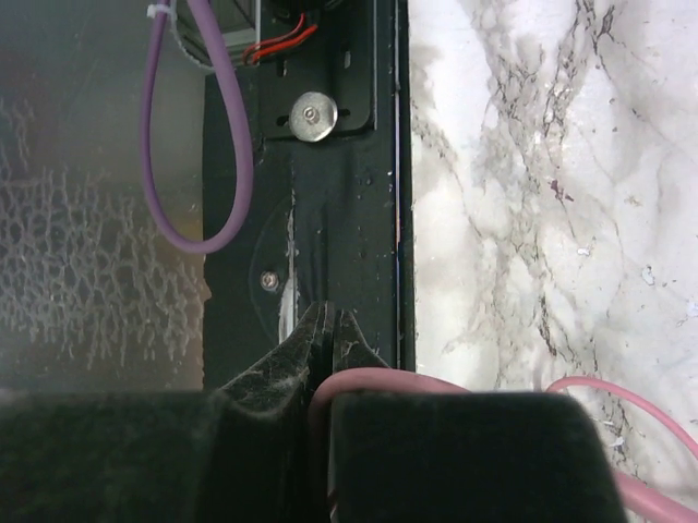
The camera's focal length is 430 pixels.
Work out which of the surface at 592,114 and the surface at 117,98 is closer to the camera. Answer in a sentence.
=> The surface at 592,114 sits closer.
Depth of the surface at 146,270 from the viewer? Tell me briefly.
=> Looks like 28.8 cm.
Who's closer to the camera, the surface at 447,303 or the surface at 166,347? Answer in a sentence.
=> The surface at 447,303 is the nearer one.
